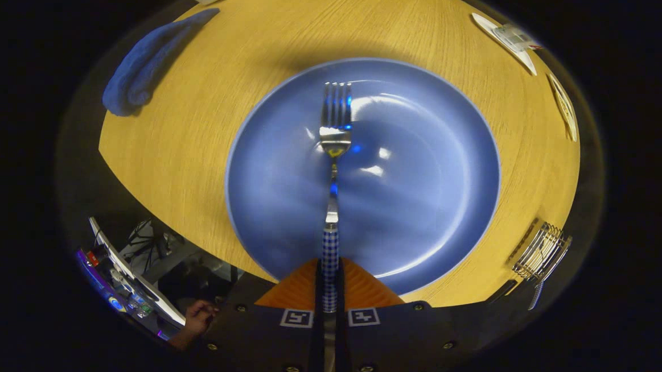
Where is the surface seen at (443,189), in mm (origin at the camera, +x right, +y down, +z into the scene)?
(92, 3, 133)

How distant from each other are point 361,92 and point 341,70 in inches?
0.92

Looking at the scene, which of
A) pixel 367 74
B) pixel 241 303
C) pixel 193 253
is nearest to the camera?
pixel 241 303

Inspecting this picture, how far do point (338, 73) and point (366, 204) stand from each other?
112 millimetres

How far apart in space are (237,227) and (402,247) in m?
0.13

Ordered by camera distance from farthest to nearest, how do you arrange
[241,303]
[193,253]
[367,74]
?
[193,253] > [367,74] > [241,303]

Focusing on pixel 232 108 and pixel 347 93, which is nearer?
pixel 347 93

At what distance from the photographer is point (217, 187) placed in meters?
0.15

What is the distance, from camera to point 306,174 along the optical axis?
13.4 centimetres

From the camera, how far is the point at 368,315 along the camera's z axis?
6.1 centimetres

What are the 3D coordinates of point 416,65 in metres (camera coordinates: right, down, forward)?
(0.075, -0.122, 0.118)

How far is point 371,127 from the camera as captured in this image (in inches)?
4.99

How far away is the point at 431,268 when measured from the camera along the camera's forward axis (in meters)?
0.13

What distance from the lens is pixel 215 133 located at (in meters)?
0.14

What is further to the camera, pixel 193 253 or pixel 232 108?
pixel 193 253

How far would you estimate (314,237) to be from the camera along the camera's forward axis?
140mm

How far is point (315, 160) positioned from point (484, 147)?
13.5 centimetres

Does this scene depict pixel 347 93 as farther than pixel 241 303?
Yes

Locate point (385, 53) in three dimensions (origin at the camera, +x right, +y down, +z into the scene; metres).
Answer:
(0.047, -0.133, 0.117)

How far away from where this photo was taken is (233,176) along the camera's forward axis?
0.11 meters

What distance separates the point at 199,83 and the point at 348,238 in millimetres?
231

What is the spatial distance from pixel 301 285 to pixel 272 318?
0.04 m

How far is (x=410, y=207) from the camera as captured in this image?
0.457ft
